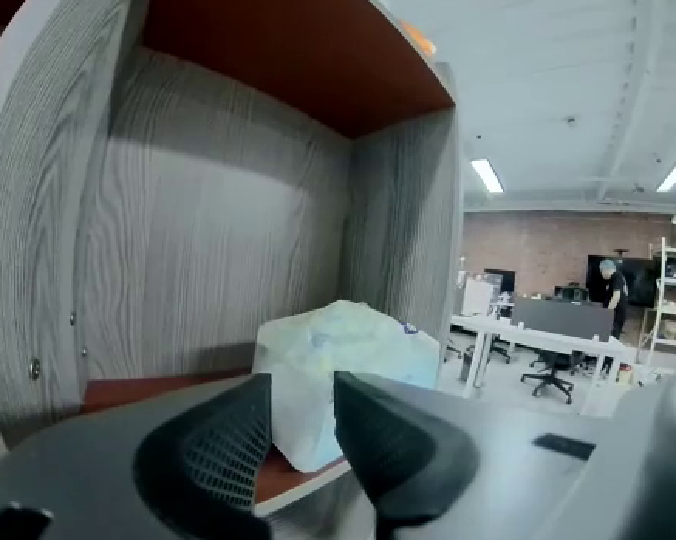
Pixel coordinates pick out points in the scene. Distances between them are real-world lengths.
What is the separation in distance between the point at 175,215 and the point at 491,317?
2548 millimetres

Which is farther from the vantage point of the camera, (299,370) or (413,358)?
(413,358)

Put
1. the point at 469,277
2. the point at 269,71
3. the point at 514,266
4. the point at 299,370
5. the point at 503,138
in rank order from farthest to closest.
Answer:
the point at 514,266 → the point at 503,138 → the point at 469,277 → the point at 269,71 → the point at 299,370

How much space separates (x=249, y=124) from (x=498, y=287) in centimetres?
257.2

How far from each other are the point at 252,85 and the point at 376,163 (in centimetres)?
15.1

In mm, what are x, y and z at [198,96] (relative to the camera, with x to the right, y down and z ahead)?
(-112, -143, 142)

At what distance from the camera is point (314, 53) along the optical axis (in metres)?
0.135

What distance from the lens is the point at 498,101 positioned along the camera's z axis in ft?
6.380

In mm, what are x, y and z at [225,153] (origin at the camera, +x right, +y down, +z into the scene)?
(-94, -98, 168)

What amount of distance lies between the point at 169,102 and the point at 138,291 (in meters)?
0.151

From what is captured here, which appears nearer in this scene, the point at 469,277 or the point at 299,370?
the point at 299,370

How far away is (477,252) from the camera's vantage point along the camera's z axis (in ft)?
15.864

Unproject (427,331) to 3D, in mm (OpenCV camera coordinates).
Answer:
(81, 56, 205)

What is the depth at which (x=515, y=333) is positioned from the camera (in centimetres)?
166.3

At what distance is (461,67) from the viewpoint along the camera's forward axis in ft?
5.319

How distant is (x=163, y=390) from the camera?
0.465 feet

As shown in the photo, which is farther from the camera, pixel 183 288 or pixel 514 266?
pixel 514 266

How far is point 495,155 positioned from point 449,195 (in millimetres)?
4041

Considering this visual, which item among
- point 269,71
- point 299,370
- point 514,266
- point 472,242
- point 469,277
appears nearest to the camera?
point 299,370

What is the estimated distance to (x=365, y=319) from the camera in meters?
0.144

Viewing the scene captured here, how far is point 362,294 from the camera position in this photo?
257 millimetres

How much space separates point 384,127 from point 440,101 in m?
0.070

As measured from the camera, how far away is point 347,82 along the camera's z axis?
6.59 inches
